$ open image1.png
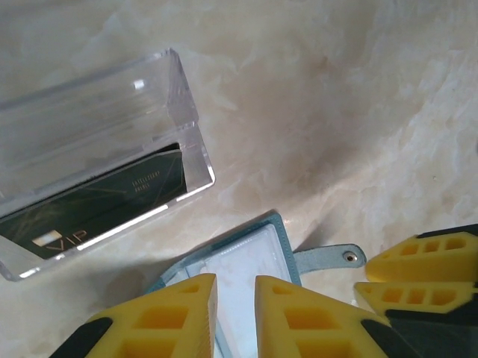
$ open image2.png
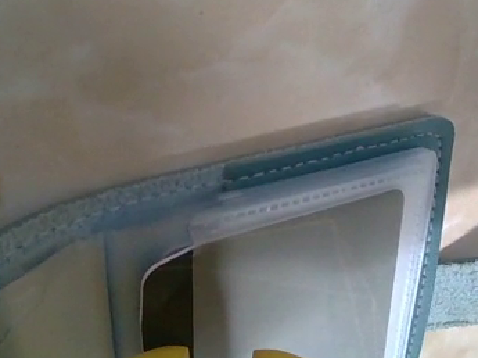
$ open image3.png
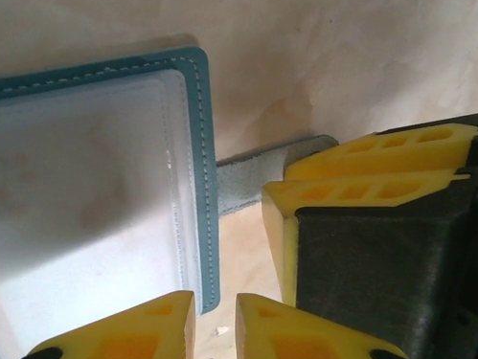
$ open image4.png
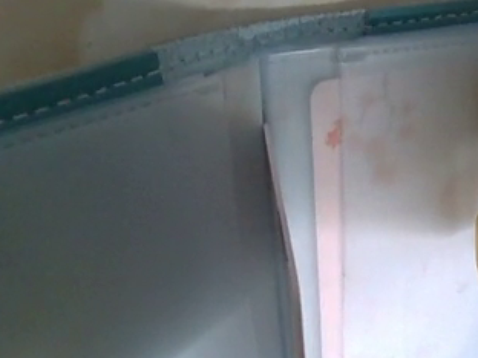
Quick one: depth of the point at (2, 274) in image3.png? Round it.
0.09 m.
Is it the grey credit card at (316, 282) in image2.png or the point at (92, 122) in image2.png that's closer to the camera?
The point at (92, 122) in image2.png.
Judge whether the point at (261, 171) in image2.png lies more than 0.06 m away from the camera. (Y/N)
Y.
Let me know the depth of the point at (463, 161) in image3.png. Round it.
0.11 m.
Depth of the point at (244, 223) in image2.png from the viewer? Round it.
0.10 m.
